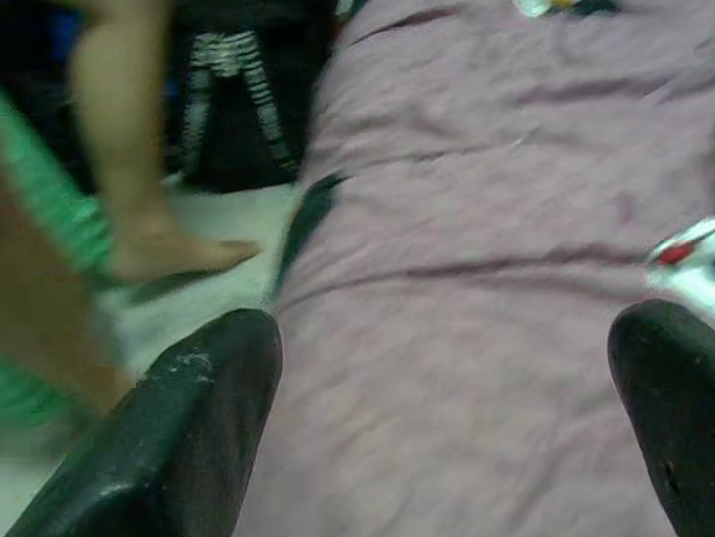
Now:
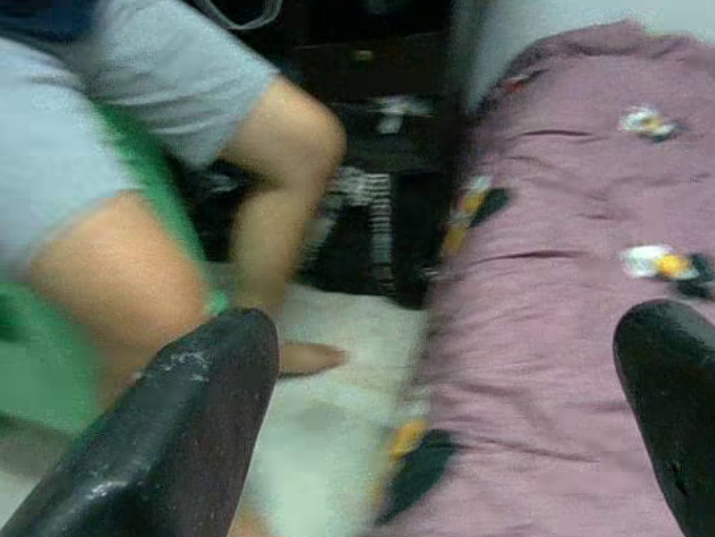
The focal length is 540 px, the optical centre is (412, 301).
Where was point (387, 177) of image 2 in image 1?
[249, 35]
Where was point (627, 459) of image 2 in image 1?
[547, 134]
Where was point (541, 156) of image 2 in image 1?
out of view
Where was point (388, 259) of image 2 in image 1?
[278, 133]
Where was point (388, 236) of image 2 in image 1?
[271, 106]
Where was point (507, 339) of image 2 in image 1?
[390, 82]
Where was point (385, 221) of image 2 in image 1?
[264, 88]
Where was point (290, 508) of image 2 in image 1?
hidden
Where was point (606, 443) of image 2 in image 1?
[519, 128]
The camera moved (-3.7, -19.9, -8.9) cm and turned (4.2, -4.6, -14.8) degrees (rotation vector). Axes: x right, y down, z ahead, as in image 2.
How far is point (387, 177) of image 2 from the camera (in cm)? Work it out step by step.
Match in image 1: (249, 35)
Lens distortion: small
Corrected for the turn = (249, 35) rotated by (-4.2, 4.6, 14.8) degrees = (364, 60)
Parallax in y = 60 - 177 = -117 px
Pixels from centre = 60 - 301 = -241 px
Depth = (focal length × move down - pixels from centre × move ahead) / parallax = (540 × (-19.9) - (-241) × (-8.9)) / (-117) = (-10746 - 2144.9) / (-117) = -12890.9 / (-117) = 110.2 cm
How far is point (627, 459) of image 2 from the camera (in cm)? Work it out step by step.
Match in image 1: (547, 134)
Lens distortion: small
Corrected for the turn = (547, 134) rotated by (-4.2, 4.6, 14.8) degrees = (625, 218)
Parallax in y = 218 - 459 = -241 px
Pixels from centre = 218 - 301 = -83 px
Depth = (focal length × move down - pixels from centre × move ahead) / parallax = (540 × (-19.9) - (-83) × (-8.9)) / (-241) = (-10746 - 738.7) / (-241) = -11484.7 / (-241) = 47.7 cm
